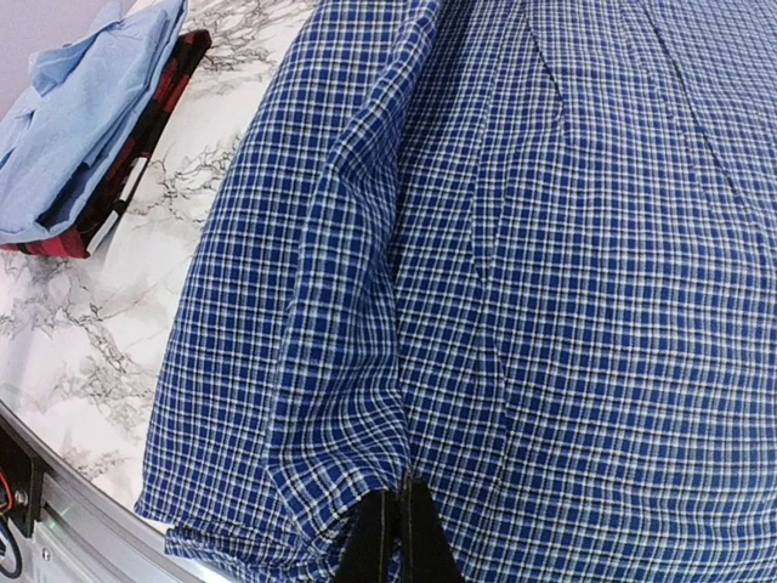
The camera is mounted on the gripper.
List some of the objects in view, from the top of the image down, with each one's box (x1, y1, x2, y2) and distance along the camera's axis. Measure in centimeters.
folded light blue shirt: [0, 0, 186, 244]; 23.4 cm
folded red plaid shirt: [1, 30, 211, 259]; 24.7 cm

